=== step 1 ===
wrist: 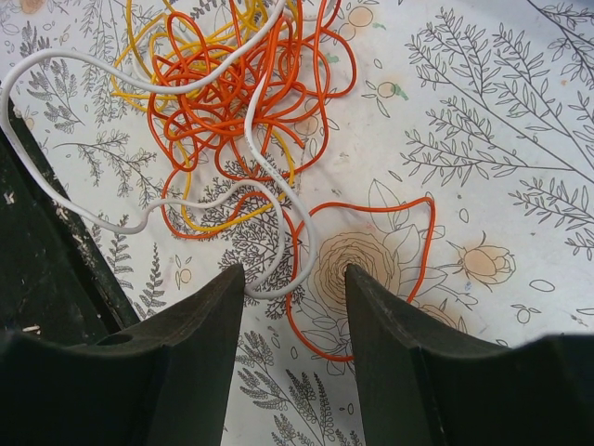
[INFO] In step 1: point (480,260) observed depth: 15 centimetres
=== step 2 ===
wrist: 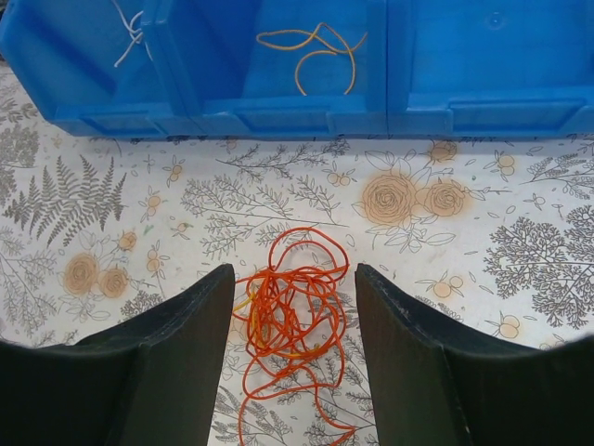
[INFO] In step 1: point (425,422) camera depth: 6 centimetres
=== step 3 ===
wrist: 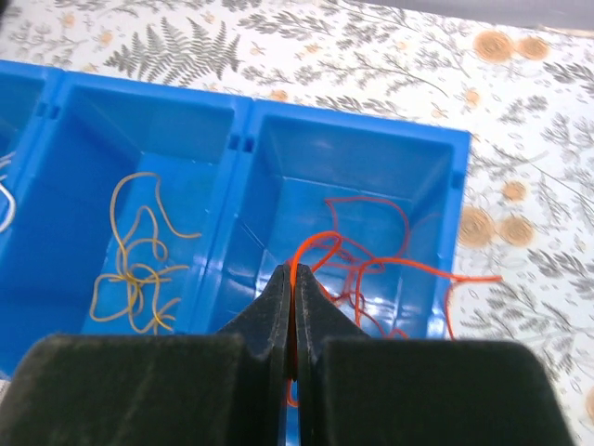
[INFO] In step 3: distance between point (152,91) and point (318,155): 14 centimetres
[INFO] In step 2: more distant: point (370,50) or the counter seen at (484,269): the counter seen at (484,269)
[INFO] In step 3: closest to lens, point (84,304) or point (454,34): point (84,304)
